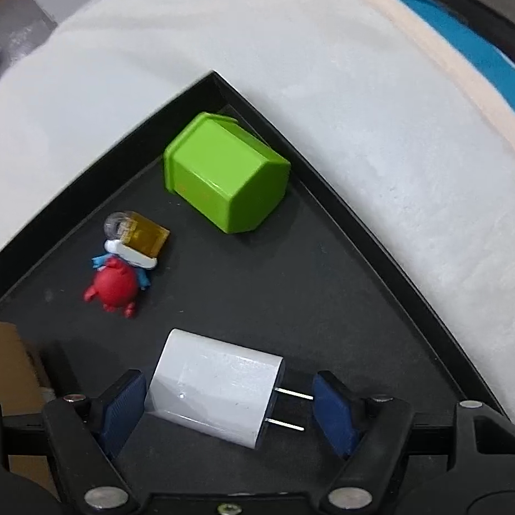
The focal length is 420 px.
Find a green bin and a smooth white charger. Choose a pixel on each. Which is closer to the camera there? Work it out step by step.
Green bin: pixel (226, 180), depth ≈ 19.9 cm
Smooth white charger: pixel (214, 393), depth ≈ 12.8 cm
Compare the depths: 12.8 < 19.9
Closer: smooth white charger
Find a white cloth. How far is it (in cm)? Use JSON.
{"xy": [412, 144], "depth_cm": 20.7}
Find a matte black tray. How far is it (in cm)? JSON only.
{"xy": [357, 268], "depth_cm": 20.4}
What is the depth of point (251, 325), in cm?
21.5
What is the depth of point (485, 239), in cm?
18.0
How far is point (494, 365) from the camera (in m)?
0.164
